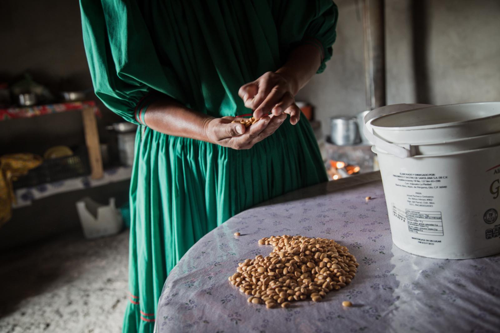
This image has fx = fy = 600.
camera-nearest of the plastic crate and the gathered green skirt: The gathered green skirt.
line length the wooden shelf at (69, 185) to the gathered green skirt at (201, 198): 1.5 m.
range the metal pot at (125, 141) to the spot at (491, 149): 2.1 m.
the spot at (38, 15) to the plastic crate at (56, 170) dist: 0.8 m.
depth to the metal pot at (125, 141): 3.0 m.
